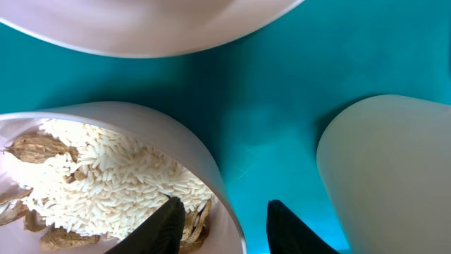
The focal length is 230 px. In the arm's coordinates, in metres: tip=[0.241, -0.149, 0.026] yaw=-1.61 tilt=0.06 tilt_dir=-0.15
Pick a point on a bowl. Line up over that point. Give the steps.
Bowl: at (115, 121)
Where the gripper would land: (224, 166)
Gap right in the picture ~ -0.033 m
Gap up in the picture ~ 0.043 m
Picture right, in the arm's axes = (cos(yaw), sin(yaw)) = (cos(-1.61), sin(-1.61)) = (-0.039, -0.999)
Picture up, in the arm's axes = (-sin(yaw), cos(yaw)) = (0.999, -0.039)
Move = gap right * picture right + gap up * picture up = -0.033 * (-0.039, -0.999) + 0.043 * (0.999, -0.039) = (0.044, 0.031) m
Goal = tip + move = (0.241, -0.149) + (0.044, 0.031) = (0.285, -0.118) m
Distance to move = sqrt(0.044**2 + 0.031**2) = 0.054 m
Lined up before moving (within 0.02 m)? 0.054 >= 0.02, so no
